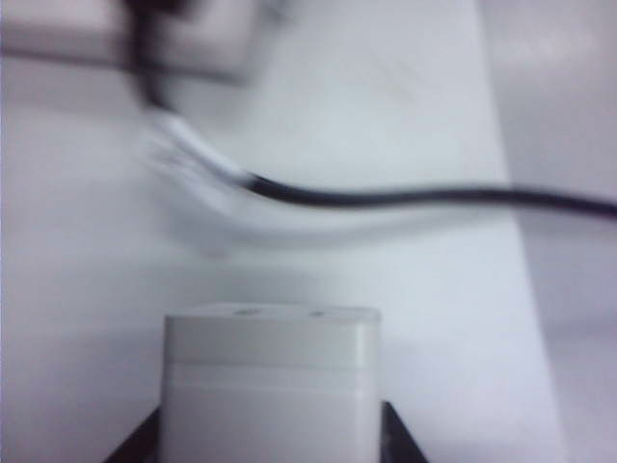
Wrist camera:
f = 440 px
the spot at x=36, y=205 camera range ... 19 centimeters
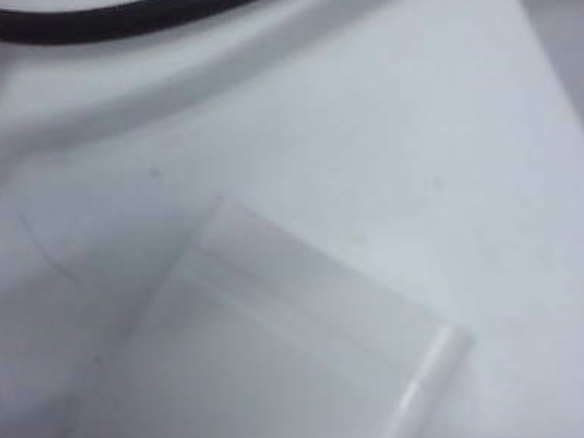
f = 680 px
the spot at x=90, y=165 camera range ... 14 centimeters
